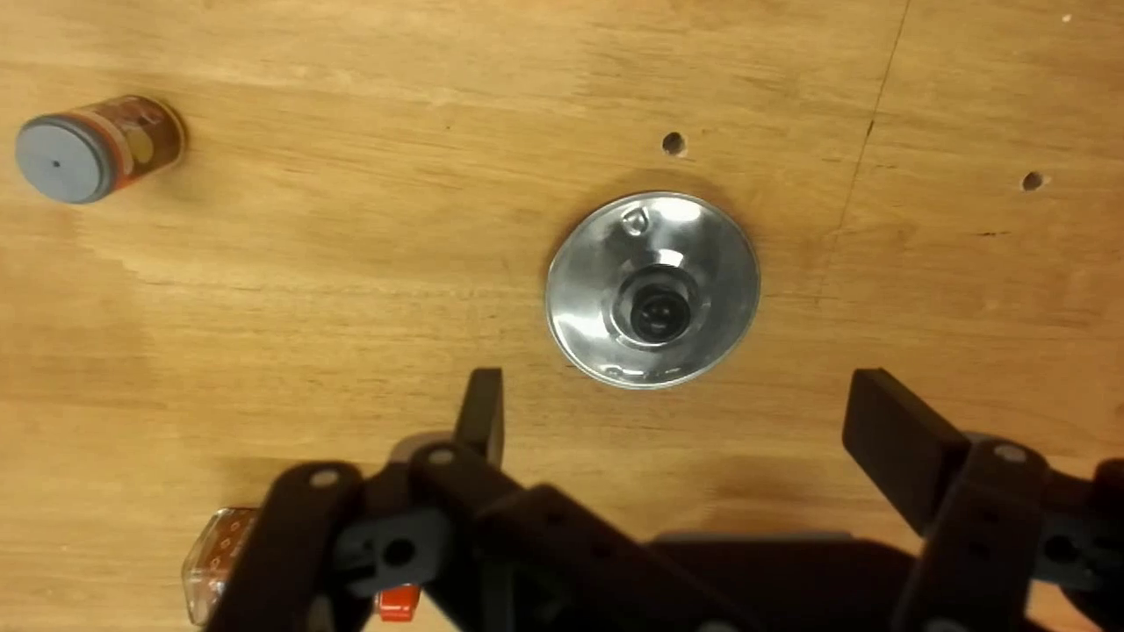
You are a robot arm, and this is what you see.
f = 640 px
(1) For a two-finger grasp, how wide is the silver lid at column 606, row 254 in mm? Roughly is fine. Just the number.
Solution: 94
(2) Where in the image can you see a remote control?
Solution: can't see any remote control
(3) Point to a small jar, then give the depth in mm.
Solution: column 133, row 146, 217 mm
